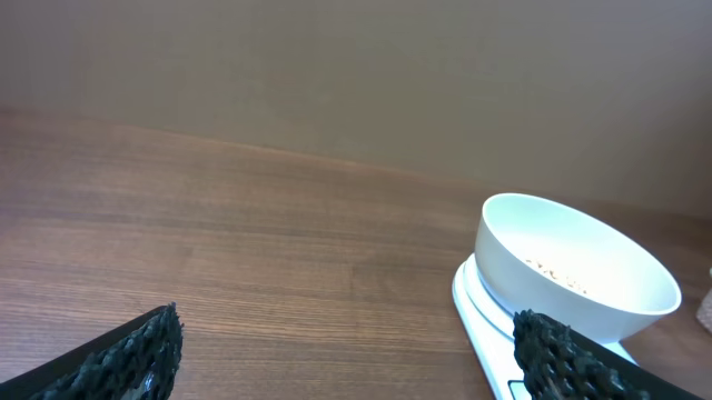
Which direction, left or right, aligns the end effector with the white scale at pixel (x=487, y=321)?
right

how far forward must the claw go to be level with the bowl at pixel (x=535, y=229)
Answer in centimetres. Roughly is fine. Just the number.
27

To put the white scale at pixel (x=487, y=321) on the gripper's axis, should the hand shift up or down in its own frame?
down

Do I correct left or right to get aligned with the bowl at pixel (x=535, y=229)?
right

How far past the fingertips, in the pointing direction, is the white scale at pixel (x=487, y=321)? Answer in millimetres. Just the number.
173

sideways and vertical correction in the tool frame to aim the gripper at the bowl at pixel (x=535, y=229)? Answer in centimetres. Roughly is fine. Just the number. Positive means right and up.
[20, -13]

